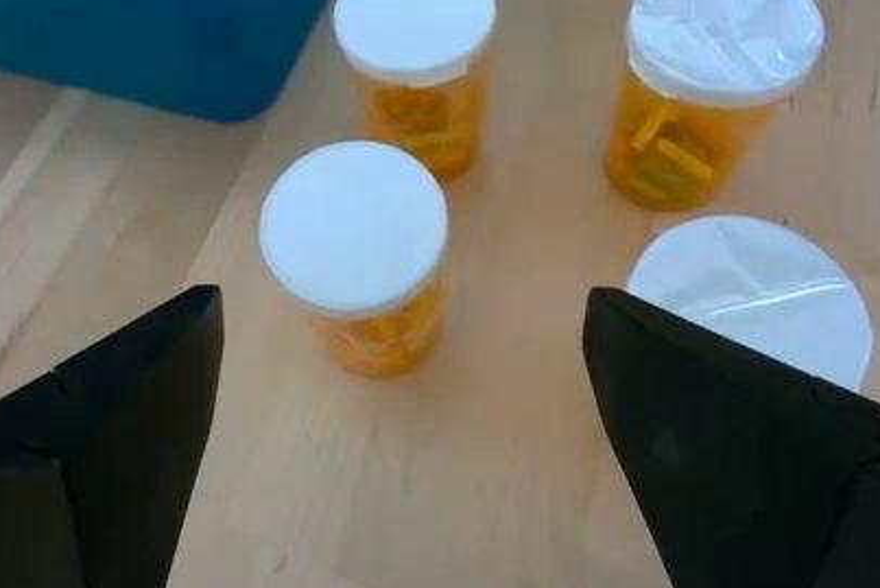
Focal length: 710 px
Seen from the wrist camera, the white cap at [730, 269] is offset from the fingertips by 7.2cm to the right.
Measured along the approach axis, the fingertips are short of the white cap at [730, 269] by 3.7cm.
